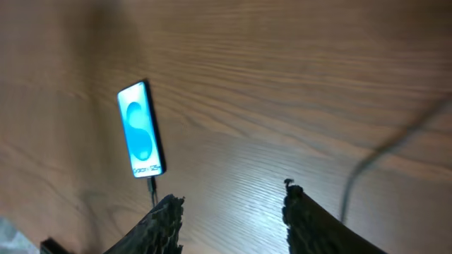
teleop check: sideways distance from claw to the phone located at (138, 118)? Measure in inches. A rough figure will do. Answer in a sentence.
The lateral move that lines the hand up with the phone located at (138, 118) is 6 inches left.

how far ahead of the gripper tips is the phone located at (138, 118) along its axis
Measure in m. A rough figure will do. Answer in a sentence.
The forward offset of the phone located at (138, 118) from the gripper's fingertips along the tool axis is 0.28 metres.

